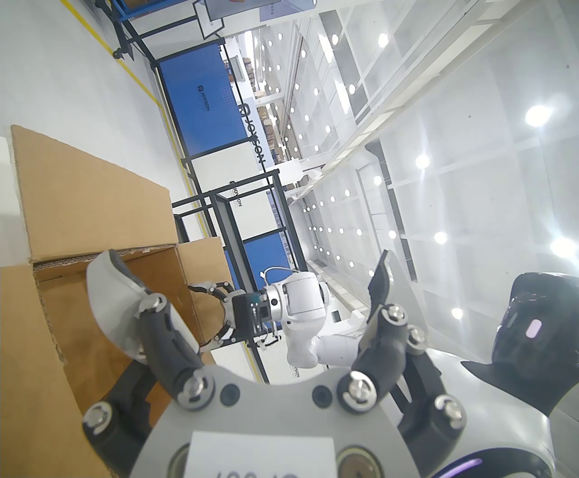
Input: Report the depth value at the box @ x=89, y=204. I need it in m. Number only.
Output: 0.23
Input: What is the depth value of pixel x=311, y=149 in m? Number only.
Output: 6.48
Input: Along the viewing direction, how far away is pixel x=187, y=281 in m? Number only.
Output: 0.47
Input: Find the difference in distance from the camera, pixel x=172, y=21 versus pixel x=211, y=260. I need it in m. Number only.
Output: 1.89
